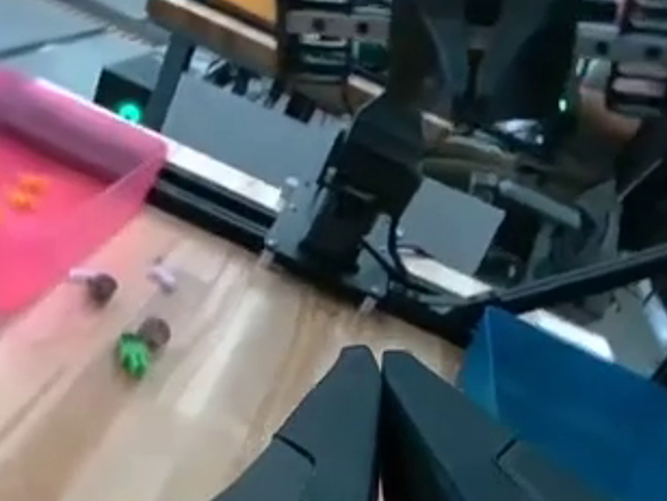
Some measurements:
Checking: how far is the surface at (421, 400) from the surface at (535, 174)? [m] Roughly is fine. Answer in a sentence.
The segment joining the surface at (421, 400) and the surface at (535, 174) has a length of 1.9m.

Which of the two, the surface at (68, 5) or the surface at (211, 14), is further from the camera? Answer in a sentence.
Of the surface at (68, 5) and the surface at (211, 14), the one farther from the camera is the surface at (68, 5).

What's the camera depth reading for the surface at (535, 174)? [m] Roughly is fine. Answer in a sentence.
The surface at (535, 174) sits 1.9m from the camera.

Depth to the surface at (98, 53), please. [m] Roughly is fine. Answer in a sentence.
The distance from the camera to the surface at (98, 53) comes out to 3.9m.

